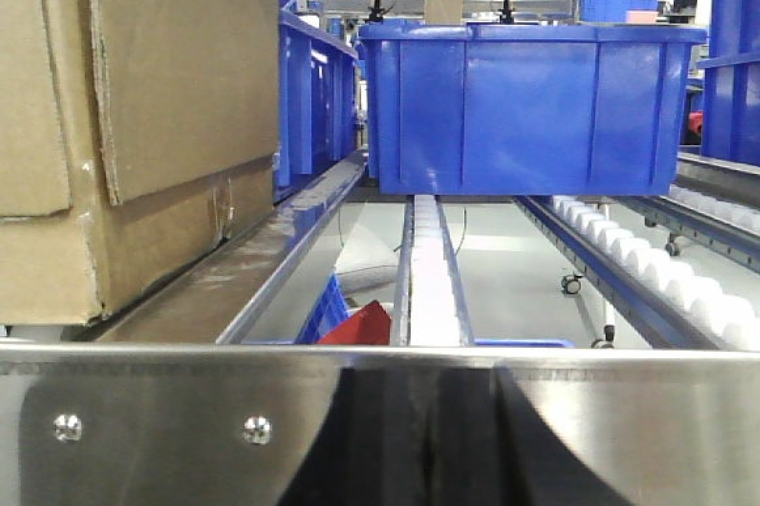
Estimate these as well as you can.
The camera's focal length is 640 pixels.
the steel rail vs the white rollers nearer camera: The steel rail.
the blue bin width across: 17.1 cm.
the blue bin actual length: 32.1 cm.
